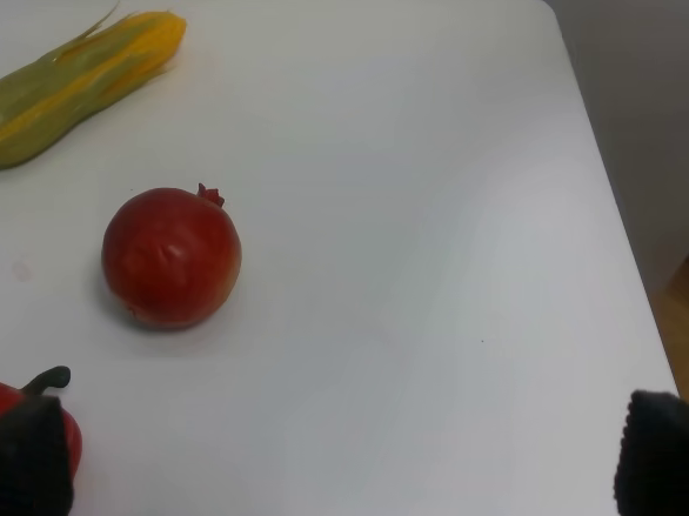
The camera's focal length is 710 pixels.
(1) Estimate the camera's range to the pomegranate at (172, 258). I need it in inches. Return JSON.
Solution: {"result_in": 13.3}
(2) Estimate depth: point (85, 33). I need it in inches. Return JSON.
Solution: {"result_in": 19.5}
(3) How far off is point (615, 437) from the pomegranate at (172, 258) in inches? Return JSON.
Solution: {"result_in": 9.0}
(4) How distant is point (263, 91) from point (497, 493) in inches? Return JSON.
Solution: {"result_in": 12.8}
